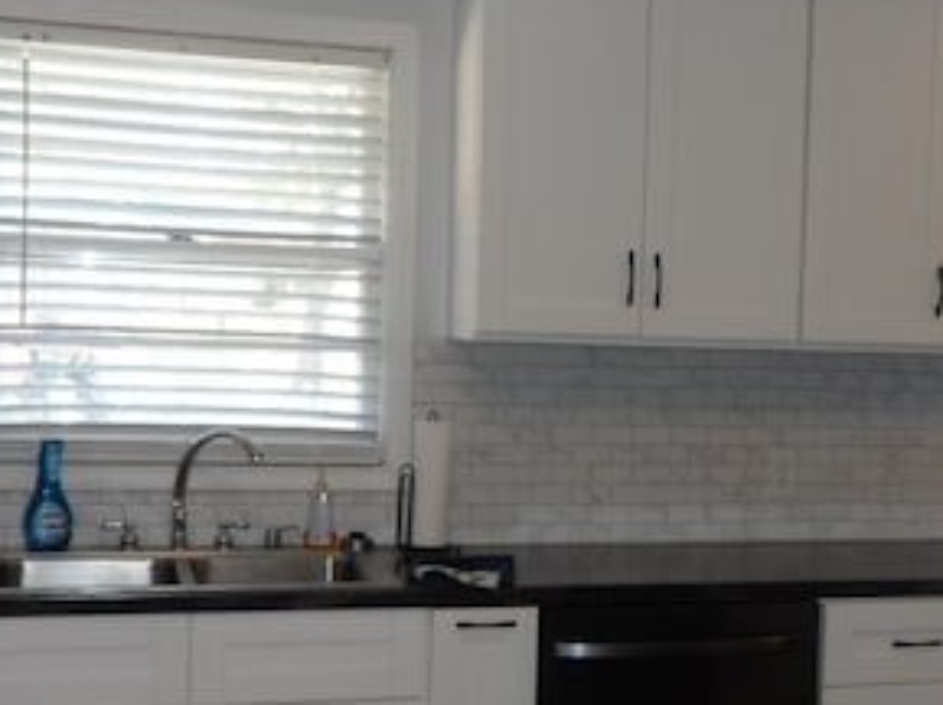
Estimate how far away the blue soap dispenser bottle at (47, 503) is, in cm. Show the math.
Edge pixels: (48, 439), (47, 552)
Physical size ≈ 25.0 cm
Size in the image = √((48 - 47)² + (552 - 439)²) = 113 px
Focal length ≈ 1660 px
Depth = focal length · physical size / size in the image = 1660 · 25.0 / 113 = 367.3 cm
